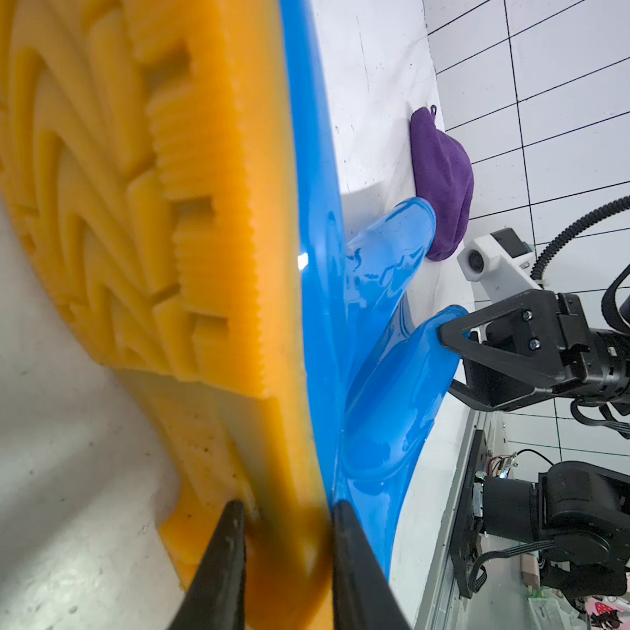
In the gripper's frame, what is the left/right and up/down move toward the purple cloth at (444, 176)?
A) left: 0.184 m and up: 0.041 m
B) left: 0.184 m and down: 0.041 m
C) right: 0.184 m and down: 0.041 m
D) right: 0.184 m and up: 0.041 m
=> D)
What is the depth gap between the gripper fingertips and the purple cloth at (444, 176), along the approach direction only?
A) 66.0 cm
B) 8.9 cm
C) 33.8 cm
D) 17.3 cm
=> C)
